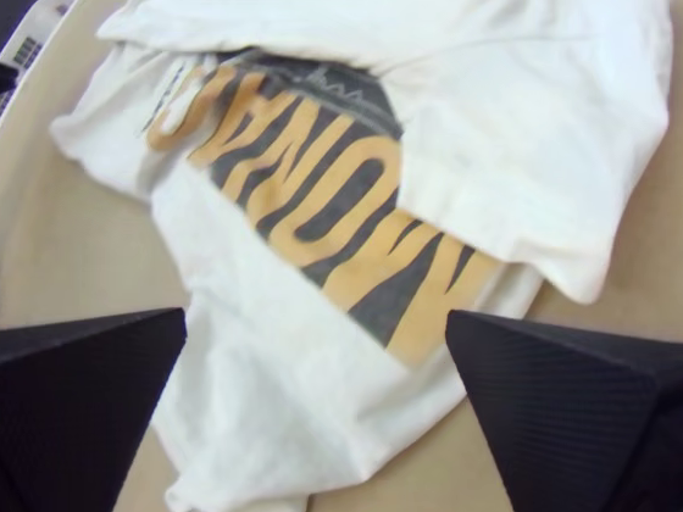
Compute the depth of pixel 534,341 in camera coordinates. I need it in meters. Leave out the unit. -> 0.071
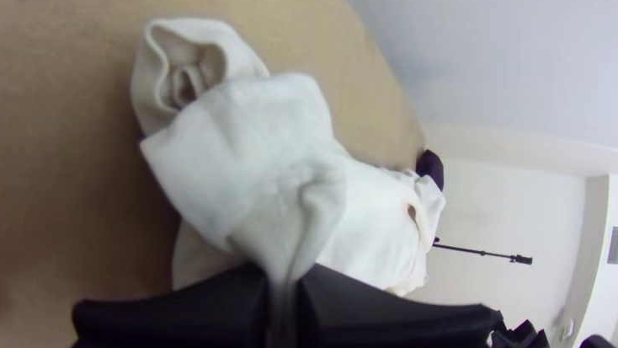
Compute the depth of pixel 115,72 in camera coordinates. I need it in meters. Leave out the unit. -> 0.082
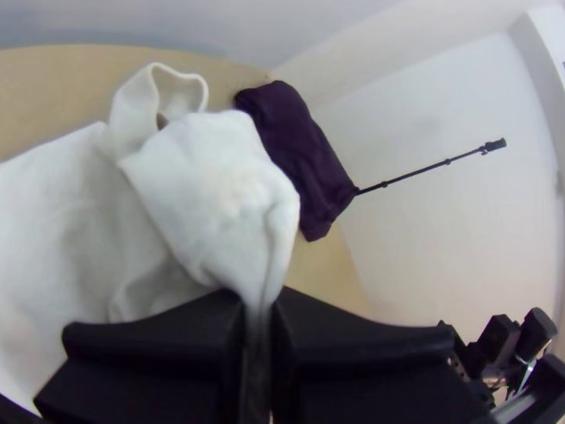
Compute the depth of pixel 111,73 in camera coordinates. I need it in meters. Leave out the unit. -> 0.221
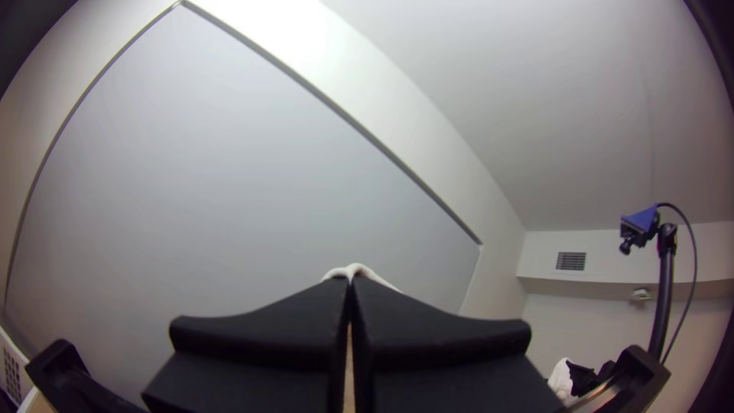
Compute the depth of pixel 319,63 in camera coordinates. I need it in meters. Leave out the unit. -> 0.864
